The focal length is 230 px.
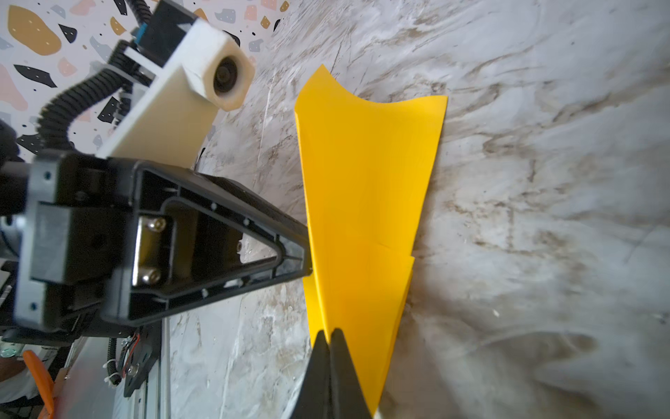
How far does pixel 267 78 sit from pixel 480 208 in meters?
0.422

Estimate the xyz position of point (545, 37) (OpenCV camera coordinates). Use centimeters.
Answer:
(11.3, -8.3, 12.3)

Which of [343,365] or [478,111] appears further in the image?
[478,111]

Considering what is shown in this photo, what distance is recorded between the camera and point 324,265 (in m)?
0.106

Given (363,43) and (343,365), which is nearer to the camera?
(343,365)

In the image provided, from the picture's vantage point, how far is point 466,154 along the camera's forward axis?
0.127m

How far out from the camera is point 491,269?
10.1cm

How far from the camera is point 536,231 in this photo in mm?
96

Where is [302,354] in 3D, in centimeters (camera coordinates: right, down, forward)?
(-1.8, 8.7, 14.9)

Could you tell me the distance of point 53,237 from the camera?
88 millimetres

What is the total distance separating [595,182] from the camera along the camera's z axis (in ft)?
0.294

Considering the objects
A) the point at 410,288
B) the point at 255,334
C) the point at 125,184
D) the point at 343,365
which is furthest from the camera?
the point at 255,334

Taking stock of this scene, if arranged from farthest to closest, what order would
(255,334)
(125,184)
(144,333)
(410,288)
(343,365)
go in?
1. (144,333)
2. (255,334)
3. (410,288)
4. (125,184)
5. (343,365)

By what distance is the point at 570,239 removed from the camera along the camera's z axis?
0.088 metres

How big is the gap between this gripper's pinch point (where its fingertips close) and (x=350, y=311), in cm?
1.9

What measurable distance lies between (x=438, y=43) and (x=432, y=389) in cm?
20.2

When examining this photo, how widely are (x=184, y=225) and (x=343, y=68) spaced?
0.219 m

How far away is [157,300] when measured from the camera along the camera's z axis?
0.103 m

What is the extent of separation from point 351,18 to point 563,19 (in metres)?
0.229

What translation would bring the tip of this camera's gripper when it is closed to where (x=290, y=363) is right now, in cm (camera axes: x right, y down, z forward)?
(-2.5, 4.4, 5.7)

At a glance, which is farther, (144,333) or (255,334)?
(144,333)

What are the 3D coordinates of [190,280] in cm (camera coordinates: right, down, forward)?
(-6.8, 3.3, 11.4)

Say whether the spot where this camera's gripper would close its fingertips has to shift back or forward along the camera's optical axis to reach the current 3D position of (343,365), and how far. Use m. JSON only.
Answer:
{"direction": "back", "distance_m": 0.021}

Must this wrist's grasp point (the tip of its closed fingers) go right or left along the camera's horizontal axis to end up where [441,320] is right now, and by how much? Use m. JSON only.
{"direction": "right", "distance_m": 0.051}

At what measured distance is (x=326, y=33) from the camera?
320mm

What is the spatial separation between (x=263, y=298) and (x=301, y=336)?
55 mm

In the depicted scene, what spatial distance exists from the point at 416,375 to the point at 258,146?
303mm
